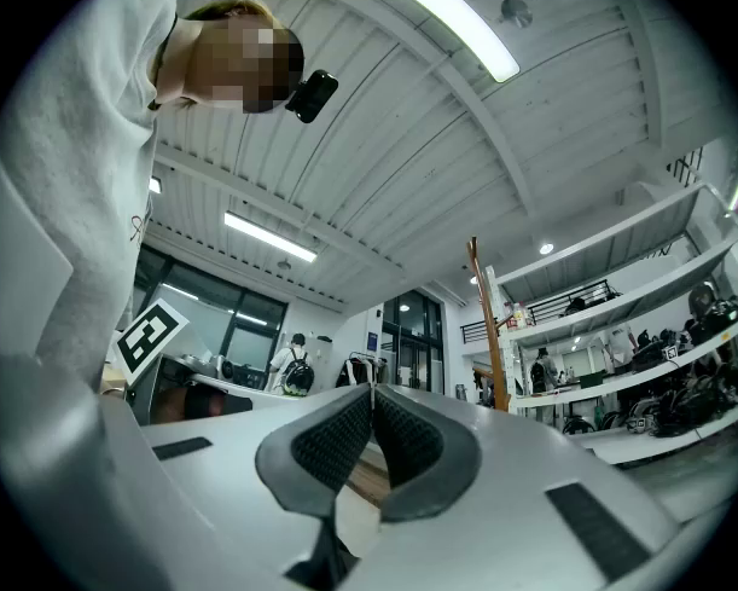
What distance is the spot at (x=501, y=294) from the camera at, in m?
1.20 meters

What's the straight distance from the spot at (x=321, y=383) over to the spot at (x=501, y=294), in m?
2.94 meters

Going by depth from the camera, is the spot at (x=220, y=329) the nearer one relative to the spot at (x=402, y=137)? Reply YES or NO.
NO

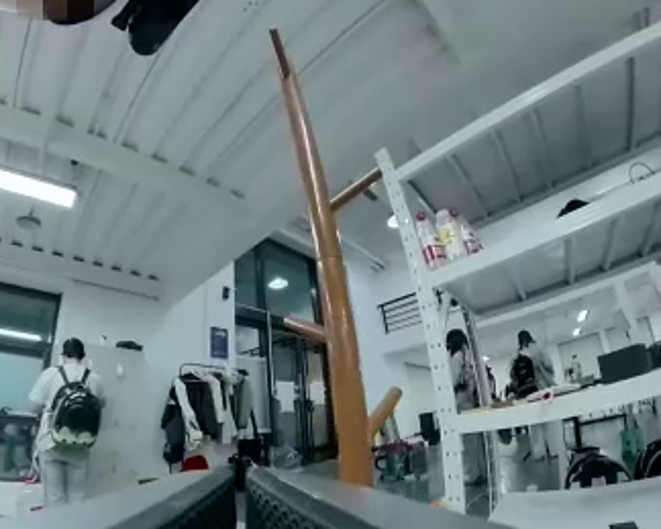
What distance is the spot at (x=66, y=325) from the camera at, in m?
2.33 meters

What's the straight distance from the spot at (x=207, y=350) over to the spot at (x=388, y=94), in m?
3.30 meters

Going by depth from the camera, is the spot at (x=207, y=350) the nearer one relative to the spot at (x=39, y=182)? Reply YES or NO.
NO

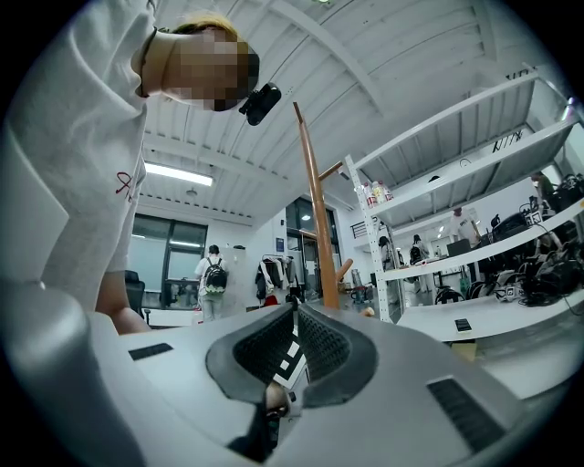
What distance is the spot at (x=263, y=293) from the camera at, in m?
3.14 meters

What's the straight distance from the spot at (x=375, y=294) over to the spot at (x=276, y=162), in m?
4.38 meters

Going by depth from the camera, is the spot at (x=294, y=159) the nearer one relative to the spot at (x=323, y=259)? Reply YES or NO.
NO

